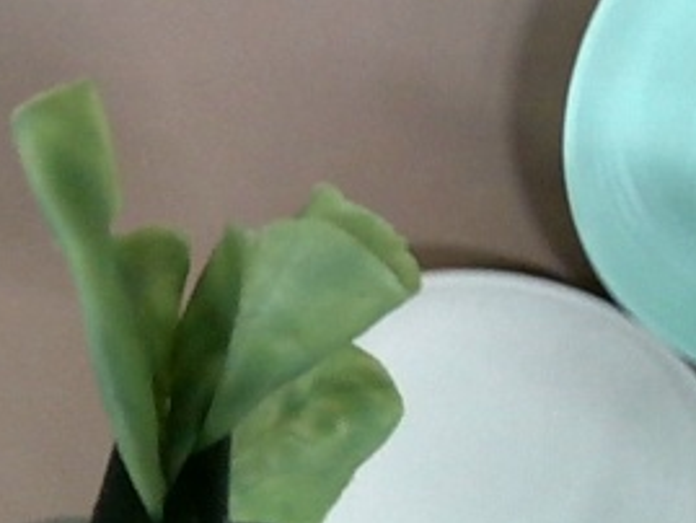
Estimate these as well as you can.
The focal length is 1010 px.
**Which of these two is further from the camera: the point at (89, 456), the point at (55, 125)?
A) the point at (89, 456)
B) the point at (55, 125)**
A

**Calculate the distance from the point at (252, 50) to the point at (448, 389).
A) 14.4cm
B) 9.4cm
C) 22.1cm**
A

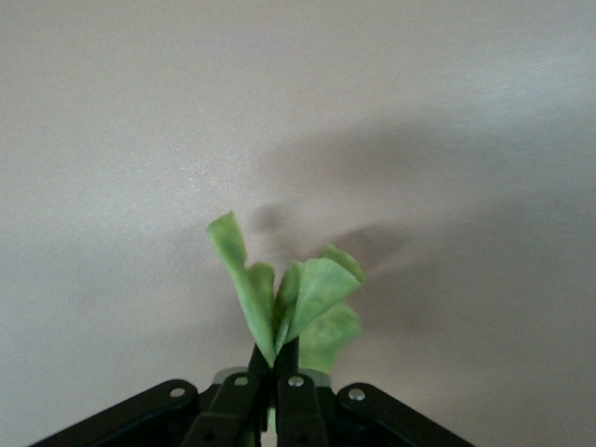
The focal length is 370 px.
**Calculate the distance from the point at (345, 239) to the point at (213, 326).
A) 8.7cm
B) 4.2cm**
A

